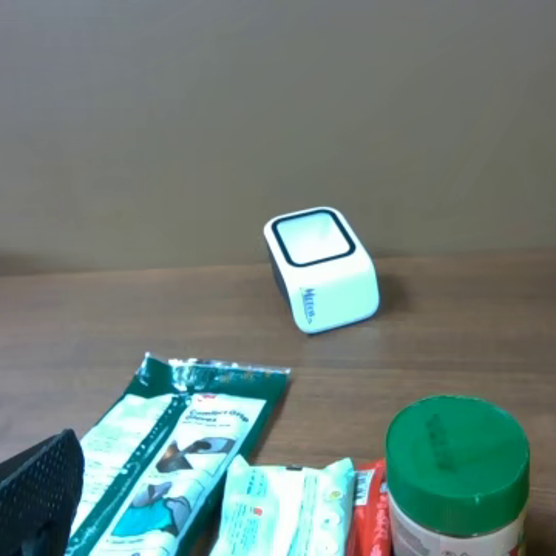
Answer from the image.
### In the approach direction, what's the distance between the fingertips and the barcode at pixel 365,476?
6.2 inches

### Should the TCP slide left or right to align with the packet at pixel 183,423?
left

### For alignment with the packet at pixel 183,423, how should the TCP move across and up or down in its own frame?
left: 4.2 inches, down: 7.3 inches

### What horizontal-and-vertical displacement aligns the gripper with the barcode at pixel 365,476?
right: 1.0 inches, down: 6.7 inches

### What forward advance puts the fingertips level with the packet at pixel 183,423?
8.8 inches

